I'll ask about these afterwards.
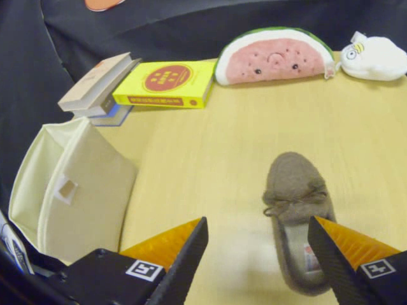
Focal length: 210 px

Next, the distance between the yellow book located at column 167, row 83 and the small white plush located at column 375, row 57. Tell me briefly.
Somewhere around 525 millimetres.
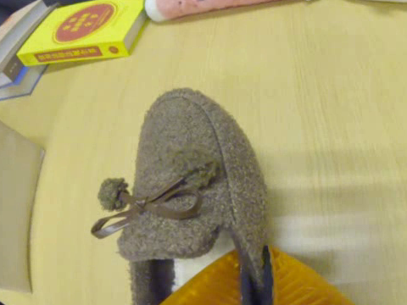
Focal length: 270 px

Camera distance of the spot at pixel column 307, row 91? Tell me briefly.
Estimated at 291 millimetres.
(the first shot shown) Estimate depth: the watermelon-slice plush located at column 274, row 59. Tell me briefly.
Somewhere near 399 millimetres.
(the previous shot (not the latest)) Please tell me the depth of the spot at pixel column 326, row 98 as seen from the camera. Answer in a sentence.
I'd say 380 millimetres.
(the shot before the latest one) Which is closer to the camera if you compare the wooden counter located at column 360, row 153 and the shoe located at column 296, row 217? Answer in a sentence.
The closer one is the shoe.
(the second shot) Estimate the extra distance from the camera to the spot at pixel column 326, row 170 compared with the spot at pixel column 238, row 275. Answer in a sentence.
The spot at pixel column 326, row 170 is farther by 129 millimetres.
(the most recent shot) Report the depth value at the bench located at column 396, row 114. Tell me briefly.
Maybe 243 millimetres.
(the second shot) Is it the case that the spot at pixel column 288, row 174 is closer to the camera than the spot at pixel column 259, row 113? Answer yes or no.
yes
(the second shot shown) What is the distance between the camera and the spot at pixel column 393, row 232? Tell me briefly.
Depth: 196 millimetres.
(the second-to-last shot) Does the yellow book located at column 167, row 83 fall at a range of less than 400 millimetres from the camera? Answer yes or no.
no
